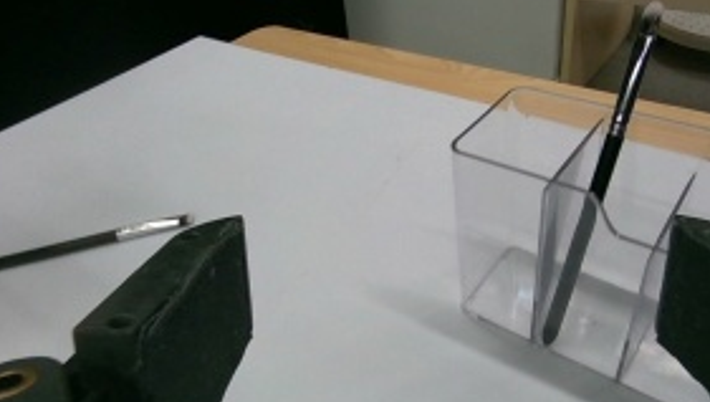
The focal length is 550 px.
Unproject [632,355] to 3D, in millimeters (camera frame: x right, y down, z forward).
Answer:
(115, 64, 216)

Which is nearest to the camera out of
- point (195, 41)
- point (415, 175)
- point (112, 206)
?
point (415, 175)

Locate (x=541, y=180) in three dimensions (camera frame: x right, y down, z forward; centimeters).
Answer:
(6.8, -0.7, 19.5)

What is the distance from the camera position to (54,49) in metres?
1.278

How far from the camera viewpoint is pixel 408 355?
10.44 inches

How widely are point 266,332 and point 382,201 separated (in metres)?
0.118

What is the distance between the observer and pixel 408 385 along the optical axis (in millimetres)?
252

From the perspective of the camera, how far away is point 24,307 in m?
0.338

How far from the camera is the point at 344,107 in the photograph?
1.553ft

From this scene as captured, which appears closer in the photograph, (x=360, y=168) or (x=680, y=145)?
(x=680, y=145)

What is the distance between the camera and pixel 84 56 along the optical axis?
4.382ft

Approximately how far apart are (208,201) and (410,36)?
4.857 ft

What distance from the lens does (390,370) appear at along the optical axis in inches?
10.24

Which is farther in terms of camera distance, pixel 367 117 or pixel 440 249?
pixel 367 117

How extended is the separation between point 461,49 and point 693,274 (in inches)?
65.76

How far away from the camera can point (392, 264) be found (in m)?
0.316

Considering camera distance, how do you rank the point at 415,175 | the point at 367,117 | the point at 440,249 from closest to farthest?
1. the point at 440,249
2. the point at 415,175
3. the point at 367,117

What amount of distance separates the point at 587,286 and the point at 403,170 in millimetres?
194

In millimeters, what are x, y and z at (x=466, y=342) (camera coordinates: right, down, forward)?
(55, 70, 266)

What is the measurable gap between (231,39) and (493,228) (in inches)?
61.16

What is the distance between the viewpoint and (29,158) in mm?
484

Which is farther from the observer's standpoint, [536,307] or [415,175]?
[415,175]

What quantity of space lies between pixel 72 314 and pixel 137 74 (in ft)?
1.114
